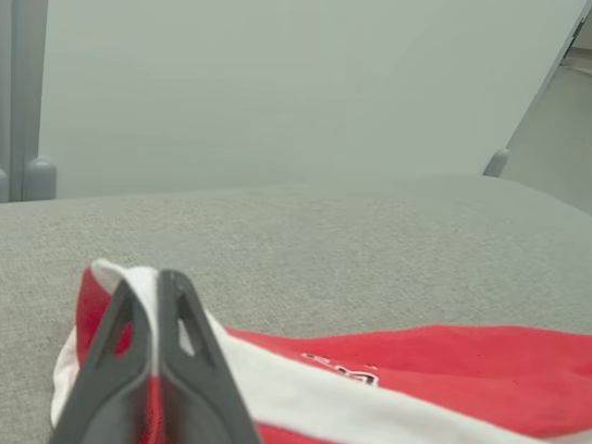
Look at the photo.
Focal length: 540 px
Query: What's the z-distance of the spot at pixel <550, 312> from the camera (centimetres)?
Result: 38.9
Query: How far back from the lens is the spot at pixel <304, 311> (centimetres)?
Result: 29.9
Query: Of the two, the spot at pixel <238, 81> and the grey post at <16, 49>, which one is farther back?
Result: spot at pixel <238, 81>
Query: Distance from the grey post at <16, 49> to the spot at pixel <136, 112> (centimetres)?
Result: 17.4
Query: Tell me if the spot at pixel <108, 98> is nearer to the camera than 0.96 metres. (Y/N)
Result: Y.
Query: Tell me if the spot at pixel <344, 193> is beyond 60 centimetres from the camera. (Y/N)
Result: N.
